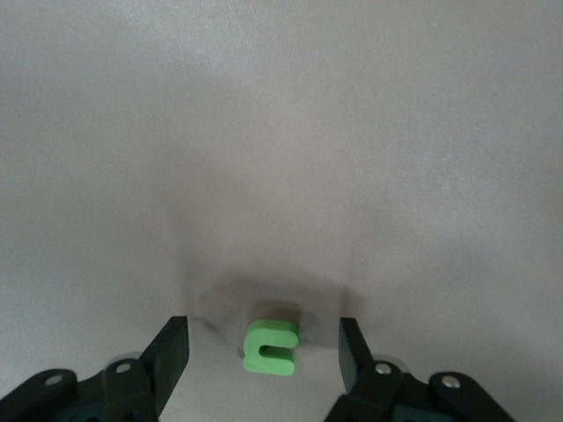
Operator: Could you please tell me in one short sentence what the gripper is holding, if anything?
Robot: The gripper's jaws are open and it doesn't appear to be holding anything.
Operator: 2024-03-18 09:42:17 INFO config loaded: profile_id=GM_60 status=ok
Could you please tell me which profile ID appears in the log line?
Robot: GM_60
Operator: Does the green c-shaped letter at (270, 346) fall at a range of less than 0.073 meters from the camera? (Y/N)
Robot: N.
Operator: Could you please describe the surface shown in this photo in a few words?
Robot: A plain, smooth grey surface
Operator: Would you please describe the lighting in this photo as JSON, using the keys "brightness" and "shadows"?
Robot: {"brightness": "moderate", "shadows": "soft"}
